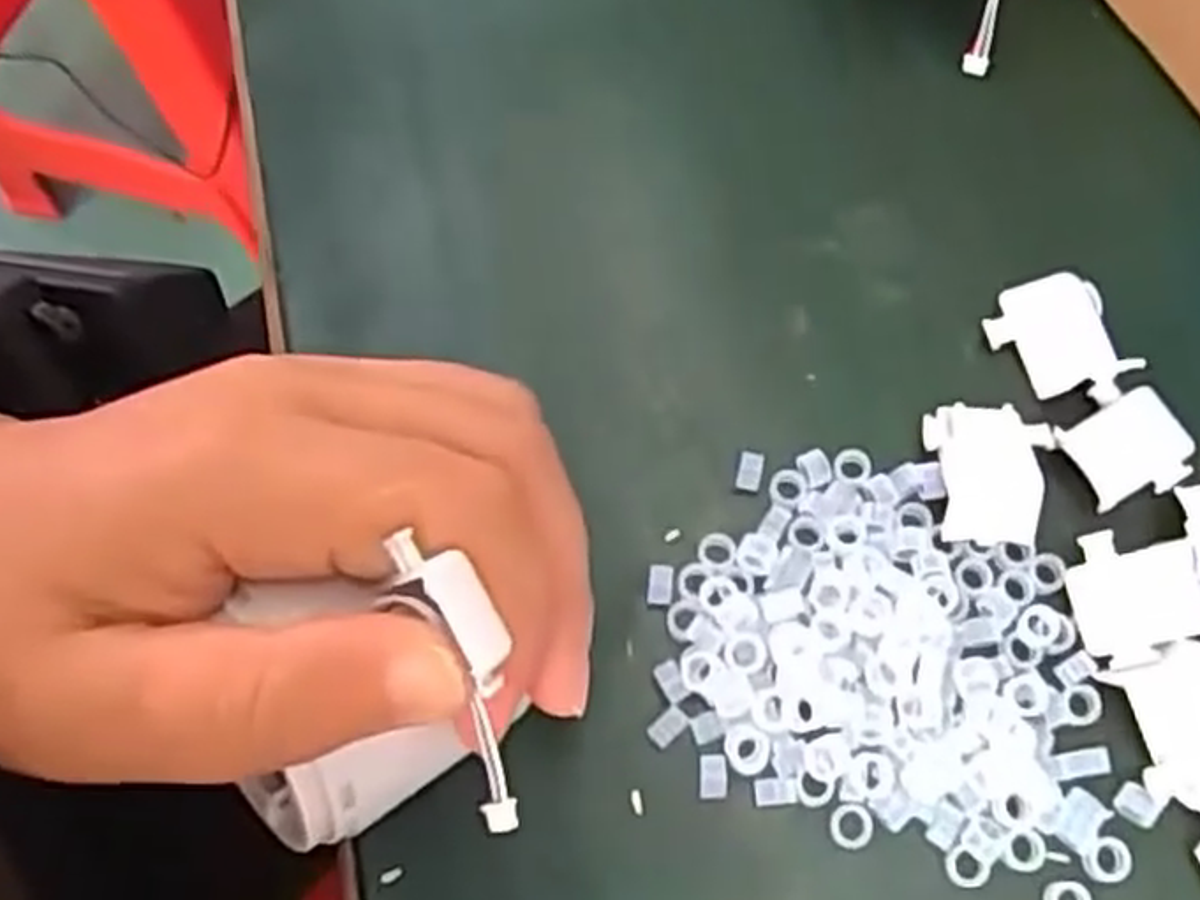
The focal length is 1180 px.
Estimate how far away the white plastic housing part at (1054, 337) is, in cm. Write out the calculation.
Edges: (1006, 288), (1112, 401)
Real size ≈ 3.8 cm
Size in pixels = √((1112 − 1006)² + (401 − 288)²) = 155 px
Distance from the camera = focal length × real size ÷ size in pixels = 1180 × 3.8 ÷ 155 = 28.9 cm
